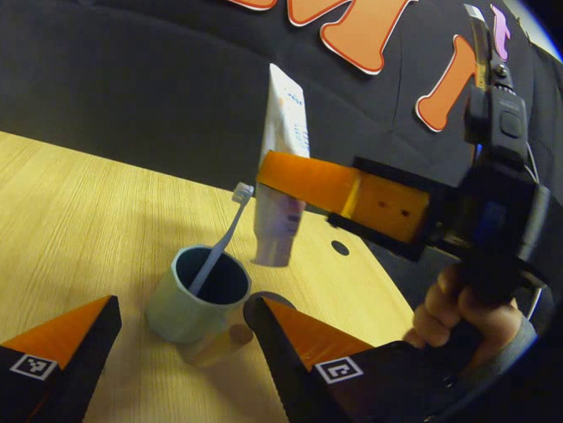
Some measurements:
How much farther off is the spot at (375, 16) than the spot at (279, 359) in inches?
Around 11.2 inches, I think.

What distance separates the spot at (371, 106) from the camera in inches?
It's roughly 21.0 inches from the lens.

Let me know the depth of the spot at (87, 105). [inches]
That's 13.1 inches.

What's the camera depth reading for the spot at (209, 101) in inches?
It's roughly 16.3 inches from the lens.

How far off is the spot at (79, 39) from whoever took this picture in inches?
About 9.8 inches.

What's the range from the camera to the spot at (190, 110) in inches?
I'd estimate 16.1 inches.

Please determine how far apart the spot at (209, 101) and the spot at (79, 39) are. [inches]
It comes to 10.4 inches.

